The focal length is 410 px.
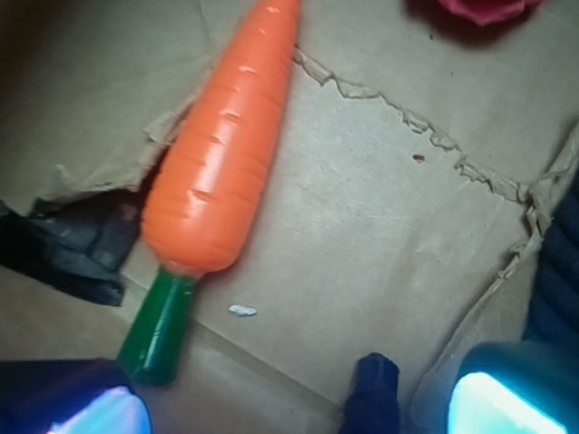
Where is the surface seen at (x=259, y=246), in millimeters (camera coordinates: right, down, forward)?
(-9, 9, 130)

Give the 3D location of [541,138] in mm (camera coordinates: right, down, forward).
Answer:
(83, -26, 134)

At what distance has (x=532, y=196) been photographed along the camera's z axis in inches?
5.11

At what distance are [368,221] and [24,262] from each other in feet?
0.36

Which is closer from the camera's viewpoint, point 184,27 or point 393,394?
point 393,394

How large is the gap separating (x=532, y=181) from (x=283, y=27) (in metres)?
0.09

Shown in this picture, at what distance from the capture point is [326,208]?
13.1 cm

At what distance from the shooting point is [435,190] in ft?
0.43

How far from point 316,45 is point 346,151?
38 mm

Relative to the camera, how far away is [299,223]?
0.13 m

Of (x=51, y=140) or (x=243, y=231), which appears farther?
(x=51, y=140)

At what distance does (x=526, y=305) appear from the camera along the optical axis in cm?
12.5

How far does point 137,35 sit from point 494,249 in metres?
0.14

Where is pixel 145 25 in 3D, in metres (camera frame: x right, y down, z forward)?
(-0.049, -0.066, 0.140)

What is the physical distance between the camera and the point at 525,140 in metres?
0.13

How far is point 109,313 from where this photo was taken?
128mm

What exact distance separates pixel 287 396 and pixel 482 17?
0.434 ft

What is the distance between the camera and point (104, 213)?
0.12 metres

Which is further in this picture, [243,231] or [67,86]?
[67,86]

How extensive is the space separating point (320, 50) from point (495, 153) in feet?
0.22

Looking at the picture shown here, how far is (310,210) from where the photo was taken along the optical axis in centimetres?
13.1
